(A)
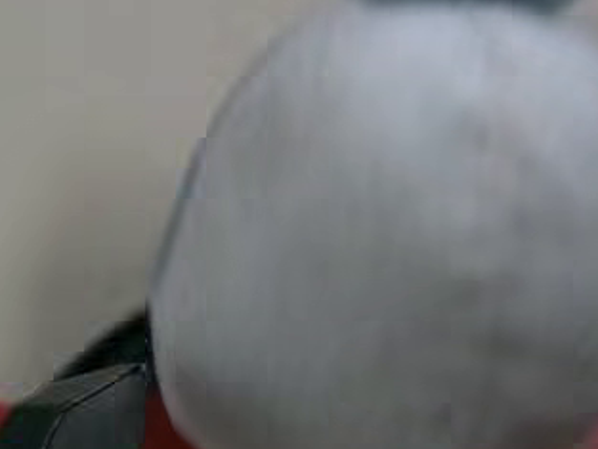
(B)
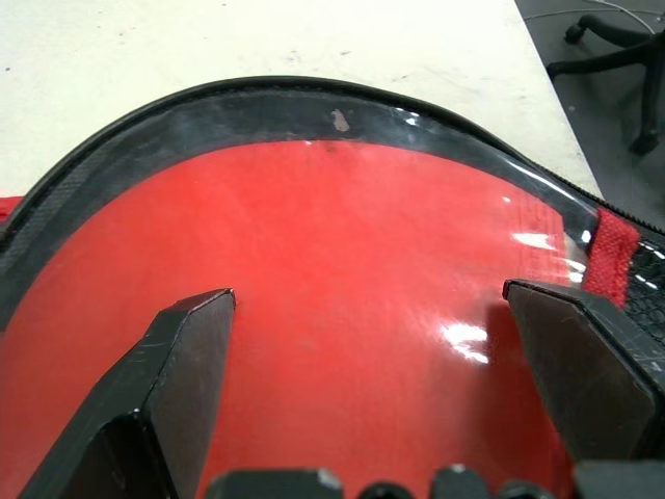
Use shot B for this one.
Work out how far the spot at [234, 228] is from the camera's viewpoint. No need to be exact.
The camera is 5 inches from the spot at [234, 228].
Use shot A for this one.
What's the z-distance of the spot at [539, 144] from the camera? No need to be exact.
The camera is 3 inches from the spot at [539, 144].
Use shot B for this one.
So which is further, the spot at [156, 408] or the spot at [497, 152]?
The spot at [497, 152] is further away.
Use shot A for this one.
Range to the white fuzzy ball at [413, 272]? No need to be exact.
About 3 inches.
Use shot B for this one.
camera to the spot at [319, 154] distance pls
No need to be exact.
Depth: 5 inches.
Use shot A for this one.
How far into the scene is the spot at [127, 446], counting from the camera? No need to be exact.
The spot at [127, 446] sits about 4 inches away.
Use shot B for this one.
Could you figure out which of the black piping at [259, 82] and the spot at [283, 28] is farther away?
the spot at [283, 28]
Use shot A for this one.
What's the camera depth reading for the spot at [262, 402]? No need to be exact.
Close to 4 inches.
